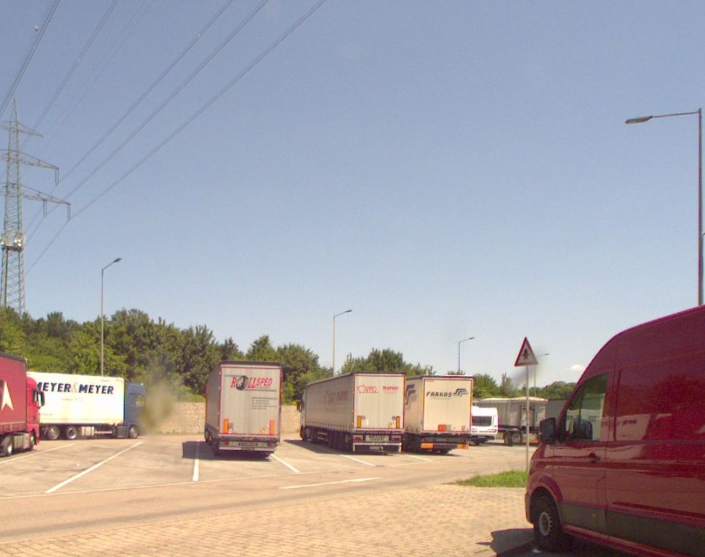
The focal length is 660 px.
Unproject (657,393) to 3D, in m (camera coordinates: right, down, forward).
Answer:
(2.65, 1.08, 6.72)

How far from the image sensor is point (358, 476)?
1987 centimetres

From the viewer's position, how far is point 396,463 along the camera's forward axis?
27251 millimetres

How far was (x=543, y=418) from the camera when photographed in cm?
837

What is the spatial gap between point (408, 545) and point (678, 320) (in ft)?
11.5

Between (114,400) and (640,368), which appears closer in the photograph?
(640,368)

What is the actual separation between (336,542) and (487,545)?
1771 millimetres

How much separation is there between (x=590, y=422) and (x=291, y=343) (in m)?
66.8

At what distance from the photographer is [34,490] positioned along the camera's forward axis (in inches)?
555

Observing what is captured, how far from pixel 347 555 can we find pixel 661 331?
3.61 metres

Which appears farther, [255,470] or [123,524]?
[255,470]

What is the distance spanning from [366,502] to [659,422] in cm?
640

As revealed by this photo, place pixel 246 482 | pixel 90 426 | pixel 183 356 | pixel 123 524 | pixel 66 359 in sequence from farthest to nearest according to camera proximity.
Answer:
pixel 183 356 > pixel 66 359 > pixel 90 426 > pixel 246 482 > pixel 123 524

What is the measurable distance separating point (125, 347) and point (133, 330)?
2.76 m

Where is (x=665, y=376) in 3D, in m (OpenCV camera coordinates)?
(2.66, 0.91, 6.62)

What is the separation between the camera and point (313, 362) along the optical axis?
7414 cm

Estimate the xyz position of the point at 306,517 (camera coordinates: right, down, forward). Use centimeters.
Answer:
(-65, 348, 960)

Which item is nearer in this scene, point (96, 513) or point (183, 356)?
point (96, 513)

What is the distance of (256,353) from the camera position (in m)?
70.0

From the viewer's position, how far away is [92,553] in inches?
248

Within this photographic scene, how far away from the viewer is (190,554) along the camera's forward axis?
6.54 m

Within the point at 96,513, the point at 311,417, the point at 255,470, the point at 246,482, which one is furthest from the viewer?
the point at 311,417

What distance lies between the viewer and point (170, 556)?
6.37 meters
